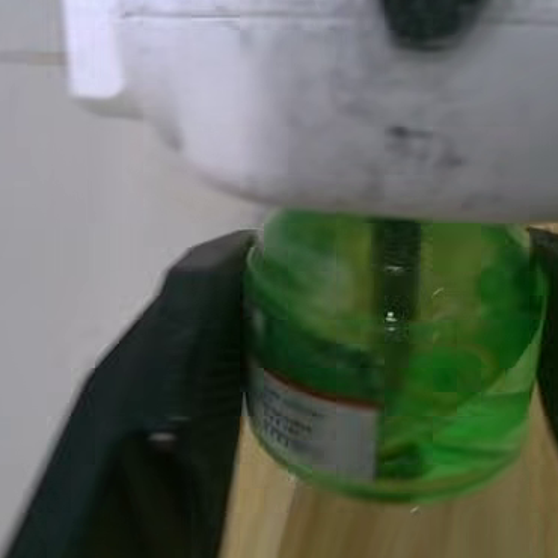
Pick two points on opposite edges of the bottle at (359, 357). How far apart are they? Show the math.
Real size ≈ 3.7 cm
Opposite edges: (248, 349), (536, 370)
Size in pixels = √((536 − 248)² + (370 − 349)²) = 289 px
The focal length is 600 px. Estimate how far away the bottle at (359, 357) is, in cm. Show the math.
Distance from the camera = focal length × real size / size in pixels = 600 × 3.7 / 289 = 7.7 cm
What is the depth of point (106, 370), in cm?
6.4
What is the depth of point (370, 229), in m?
0.07
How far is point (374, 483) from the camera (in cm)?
7.4
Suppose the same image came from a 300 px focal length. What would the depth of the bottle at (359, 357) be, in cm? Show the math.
Distance from the camera = focal length × real size / size in pixels = 300 × 3.7 / 289 = 3.8 cm
